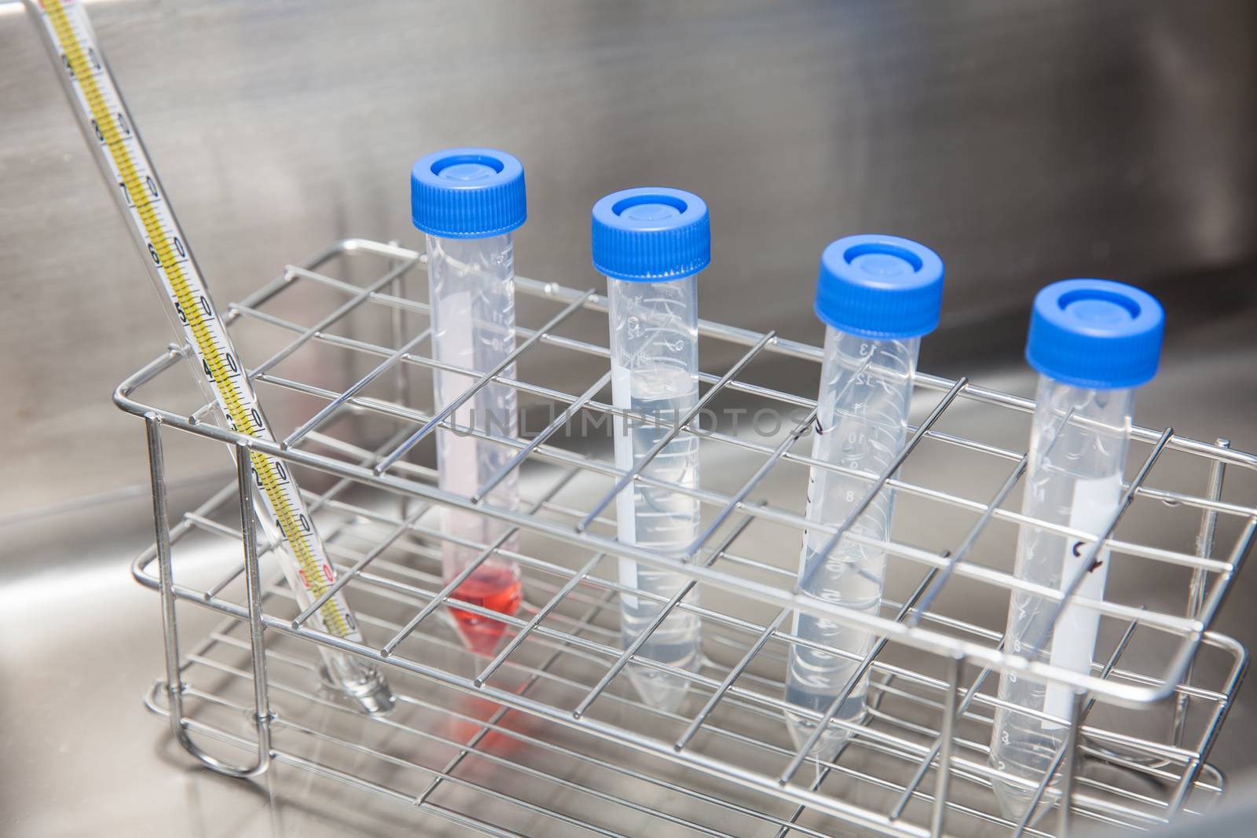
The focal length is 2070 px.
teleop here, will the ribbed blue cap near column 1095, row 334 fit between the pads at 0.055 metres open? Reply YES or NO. YES
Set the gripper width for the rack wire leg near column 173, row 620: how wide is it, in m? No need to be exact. About 0.02 metres across.
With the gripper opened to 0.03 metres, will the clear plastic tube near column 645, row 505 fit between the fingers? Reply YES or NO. YES
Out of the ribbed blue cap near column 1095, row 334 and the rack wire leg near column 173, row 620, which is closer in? Looks like the ribbed blue cap.
